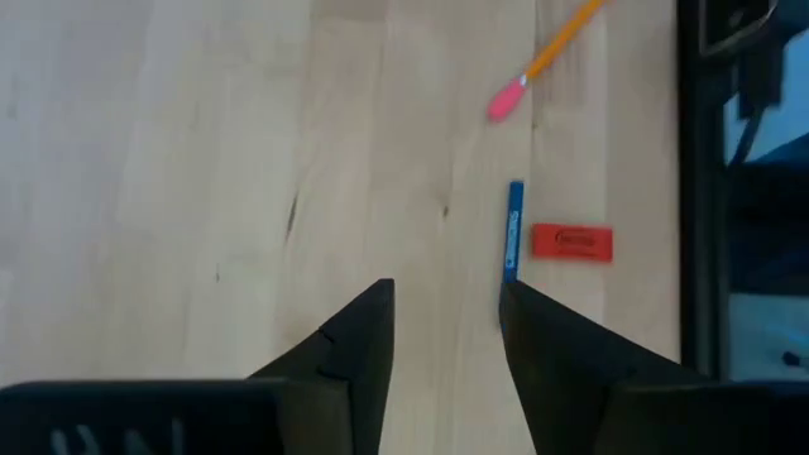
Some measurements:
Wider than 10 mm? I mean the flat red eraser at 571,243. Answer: Yep.
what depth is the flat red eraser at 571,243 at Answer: Around 23.7 cm.
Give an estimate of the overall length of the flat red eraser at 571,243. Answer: Around 5.0 cm.
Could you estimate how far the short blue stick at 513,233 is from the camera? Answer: Around 23.7 cm.
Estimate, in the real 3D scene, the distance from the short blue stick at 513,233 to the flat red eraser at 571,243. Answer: Around 3.4 cm.
